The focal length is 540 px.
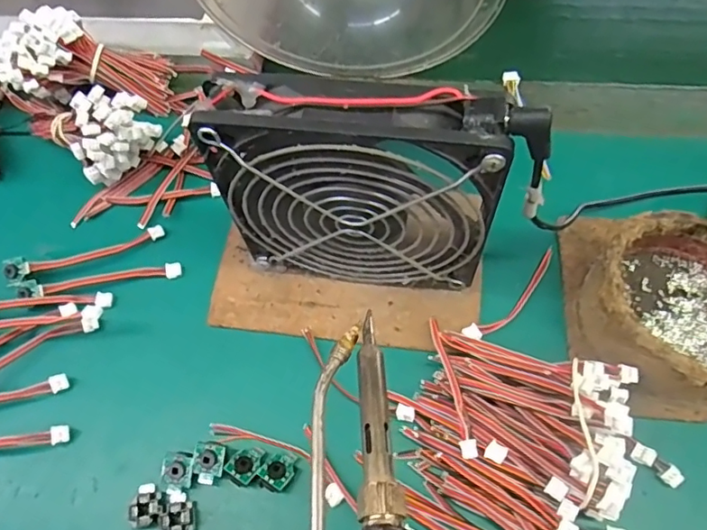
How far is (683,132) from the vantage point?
328 millimetres

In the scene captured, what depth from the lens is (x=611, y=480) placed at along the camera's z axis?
222 millimetres

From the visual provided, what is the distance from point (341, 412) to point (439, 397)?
48 mm

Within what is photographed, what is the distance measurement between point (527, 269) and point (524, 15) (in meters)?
0.216

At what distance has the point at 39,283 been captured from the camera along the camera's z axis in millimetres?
297

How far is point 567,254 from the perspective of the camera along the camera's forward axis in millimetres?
296

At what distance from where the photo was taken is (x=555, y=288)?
0.952 feet

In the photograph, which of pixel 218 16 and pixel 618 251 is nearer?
pixel 618 251

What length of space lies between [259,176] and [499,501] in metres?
0.173

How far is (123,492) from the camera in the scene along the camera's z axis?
0.843 ft

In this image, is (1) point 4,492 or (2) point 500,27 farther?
(2) point 500,27

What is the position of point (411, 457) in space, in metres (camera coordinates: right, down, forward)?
(0.027, 0.091, 0.253)

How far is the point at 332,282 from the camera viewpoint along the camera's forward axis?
11.74 inches

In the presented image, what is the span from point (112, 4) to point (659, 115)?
0.437 metres

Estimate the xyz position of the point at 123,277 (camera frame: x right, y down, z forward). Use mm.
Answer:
(-131, 7, 305)

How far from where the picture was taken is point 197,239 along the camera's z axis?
0.318 metres

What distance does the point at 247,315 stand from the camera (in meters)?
0.292

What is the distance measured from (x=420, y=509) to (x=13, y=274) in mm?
250

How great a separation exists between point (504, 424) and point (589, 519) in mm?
55

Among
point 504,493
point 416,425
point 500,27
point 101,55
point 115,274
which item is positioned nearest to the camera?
point 504,493

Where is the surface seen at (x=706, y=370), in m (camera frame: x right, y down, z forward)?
(0.152, 0.046, 0.231)

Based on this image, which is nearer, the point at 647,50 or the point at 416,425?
the point at 416,425

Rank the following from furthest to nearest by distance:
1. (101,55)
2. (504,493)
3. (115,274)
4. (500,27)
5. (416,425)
(500,27) → (101,55) → (115,274) → (416,425) → (504,493)
